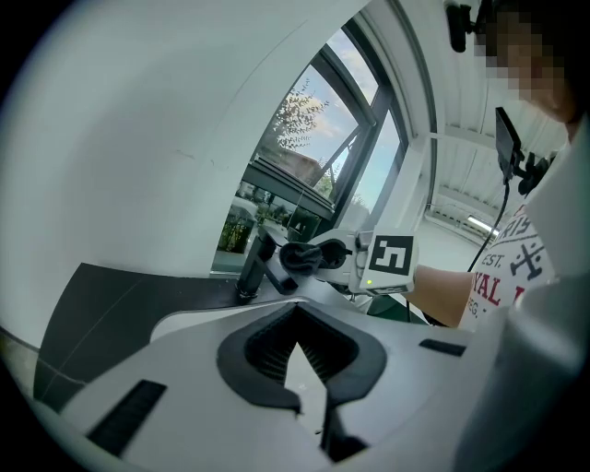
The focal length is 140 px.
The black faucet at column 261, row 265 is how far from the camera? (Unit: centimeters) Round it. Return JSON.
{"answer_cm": 29}
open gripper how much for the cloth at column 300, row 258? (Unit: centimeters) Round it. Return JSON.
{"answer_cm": 7}
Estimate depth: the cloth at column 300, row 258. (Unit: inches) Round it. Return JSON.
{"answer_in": 8}
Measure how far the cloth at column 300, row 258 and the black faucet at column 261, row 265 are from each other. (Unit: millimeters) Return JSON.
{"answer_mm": 117}
